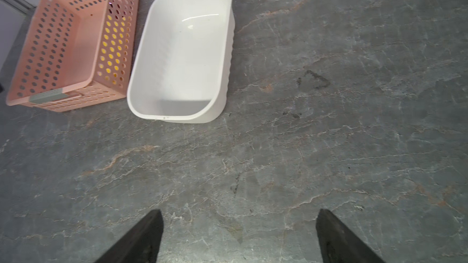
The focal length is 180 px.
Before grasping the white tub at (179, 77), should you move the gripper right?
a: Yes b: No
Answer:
b: No
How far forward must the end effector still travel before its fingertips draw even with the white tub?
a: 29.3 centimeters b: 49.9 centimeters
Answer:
a: 29.3 centimeters
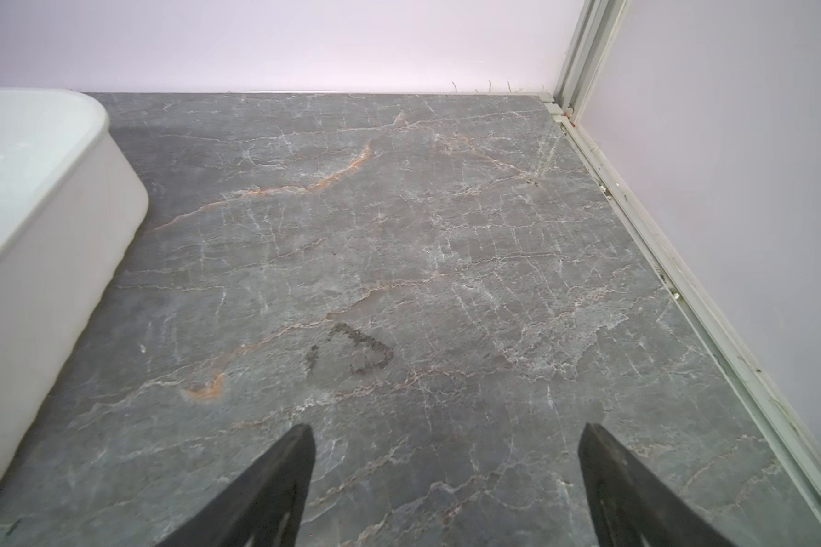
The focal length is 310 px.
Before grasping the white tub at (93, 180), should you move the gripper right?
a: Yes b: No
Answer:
b: No
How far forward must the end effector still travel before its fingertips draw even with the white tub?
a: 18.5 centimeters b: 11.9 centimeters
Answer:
b: 11.9 centimeters
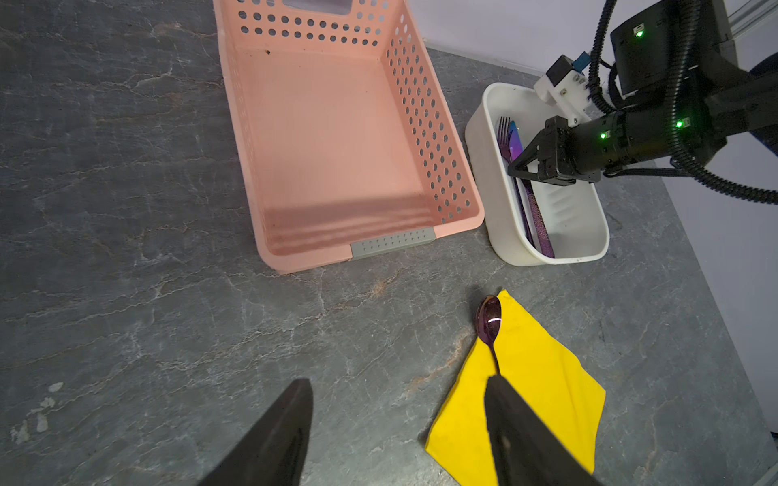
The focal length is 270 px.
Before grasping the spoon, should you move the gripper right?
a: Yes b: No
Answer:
a: Yes
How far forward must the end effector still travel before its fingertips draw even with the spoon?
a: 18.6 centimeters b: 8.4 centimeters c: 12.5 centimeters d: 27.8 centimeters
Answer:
a: 18.6 centimeters
